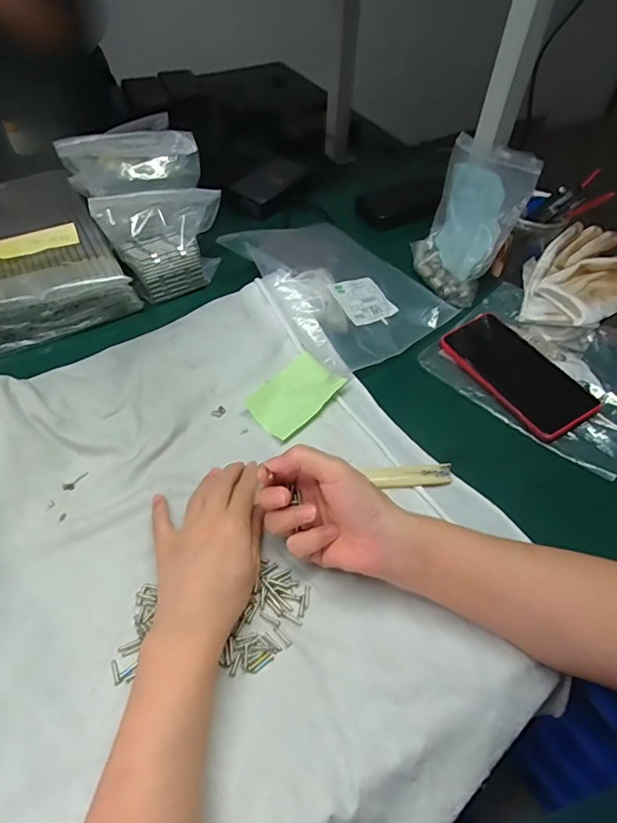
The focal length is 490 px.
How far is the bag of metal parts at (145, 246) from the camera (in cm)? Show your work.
Opposite edges: (87, 201), (220, 200)
True size: about 15.8 cm
Size in pixels = sqrt((220 - 87)^2 + (201 - 200)^2) = 133 px
Distance = focal length * true size / size in pixels = 490 * 15.8 / 133 = 58.2 cm
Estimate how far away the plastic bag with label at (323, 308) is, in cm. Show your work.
Opposite edges: (224, 235), (400, 354)
True size: about 25.2 cm
Size in pixels = sqrt((400 - 224)^2 + (354 - 235)^2) = 212 px
Distance = focal length * true size / size in pixels = 490 * 25.2 / 212 = 58.2 cm
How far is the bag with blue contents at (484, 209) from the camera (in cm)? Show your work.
Opposite edges: (502, 147), (439, 296)
True size: about 20.2 cm
Size in pixels = sqrt((502 - 439)^2 + (296 - 147)^2) = 162 px
Distance = focal length * true size / size in pixels = 490 * 20.2 / 162 = 61.1 cm
